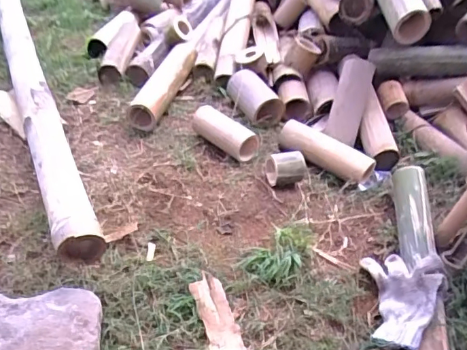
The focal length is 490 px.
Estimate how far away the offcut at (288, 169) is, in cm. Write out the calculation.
Edge pixels: (265, 169), (307, 169)
Real span ≈ 8.2 cm
Span in the image = 307 - 265 = 42 px
Distance = focal length × real span / span in the image = 490 × 8.2 / 42 = 95.7 cm
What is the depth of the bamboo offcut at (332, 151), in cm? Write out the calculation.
Edge pixels: (280, 129), (370, 175)
Real span ≈ 20.0 cm
Span in the image = √((370 - 280)² + (175 - 129)²) = 101 px
Distance = focal length × real span / span in the image = 490 × 20.0 / 101 = 97.0 cm
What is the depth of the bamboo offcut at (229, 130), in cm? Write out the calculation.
Edge pixels: (194, 113), (256, 154)
Real span ≈ 15.3 cm
Span in the image = √((256 - 194)² + (154 - 113)²) = 74 px
Distance = focal length × real span / span in the image = 490 × 15.3 / 74 = 101.3 cm
